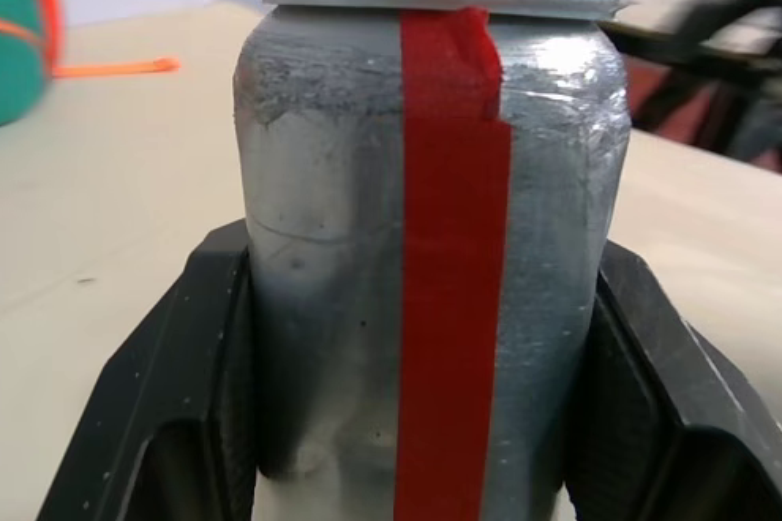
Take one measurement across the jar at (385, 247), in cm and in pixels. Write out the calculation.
Physical size ~ 3.9 cm
Opposite edges: (251, 247), (602, 247)
Size in pixels = 602 - 251 = 351 px
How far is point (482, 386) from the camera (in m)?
0.064
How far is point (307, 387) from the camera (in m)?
0.070
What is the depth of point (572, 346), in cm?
6.8
